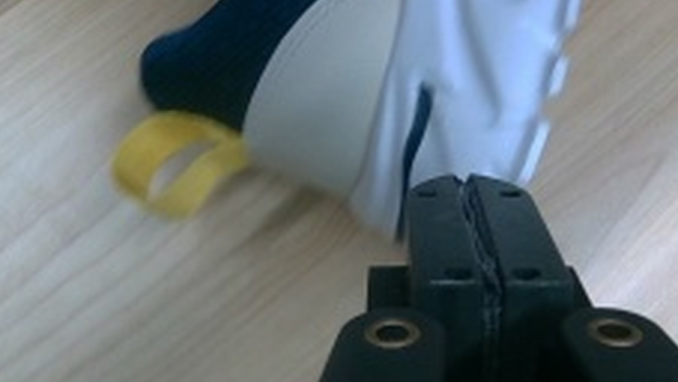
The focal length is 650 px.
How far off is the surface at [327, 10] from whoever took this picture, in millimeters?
Roughly 151 mm.
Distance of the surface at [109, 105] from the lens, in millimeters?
The camera is 216 mm from the surface at [109, 105].
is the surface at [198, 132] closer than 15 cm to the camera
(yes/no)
No.
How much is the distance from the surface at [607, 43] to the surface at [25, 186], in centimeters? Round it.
Looks like 19 cm.
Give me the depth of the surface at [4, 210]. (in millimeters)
Maybe 210 mm.
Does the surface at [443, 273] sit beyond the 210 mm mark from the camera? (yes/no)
No.
